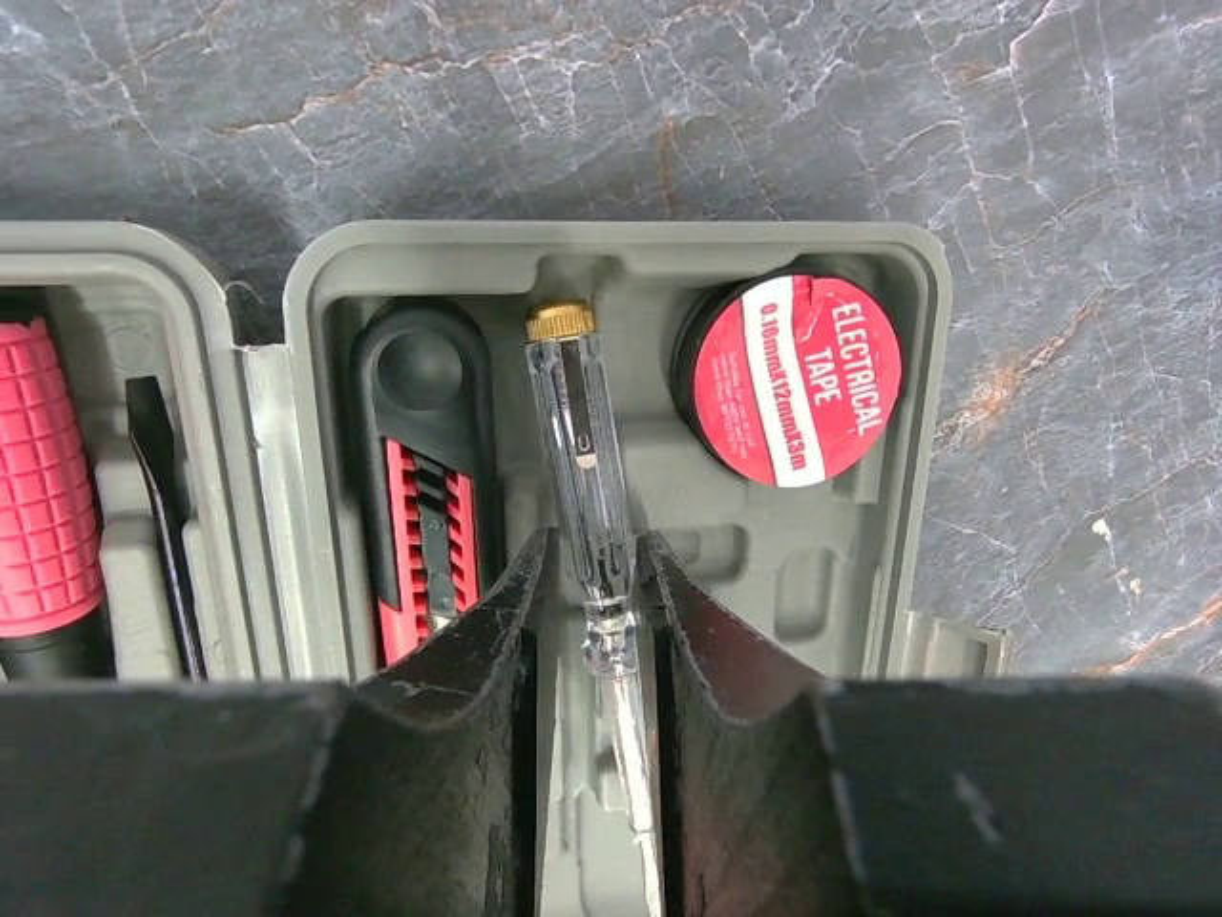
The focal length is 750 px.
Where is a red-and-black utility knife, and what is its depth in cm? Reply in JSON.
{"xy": [422, 367], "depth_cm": 13.0}
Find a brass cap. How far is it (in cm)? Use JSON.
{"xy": [558, 319], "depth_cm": 13.2}
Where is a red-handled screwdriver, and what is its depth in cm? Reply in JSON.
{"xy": [52, 625], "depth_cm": 12.8}
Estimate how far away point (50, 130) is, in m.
0.126
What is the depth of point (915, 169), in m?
0.160
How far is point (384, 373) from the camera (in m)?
0.129
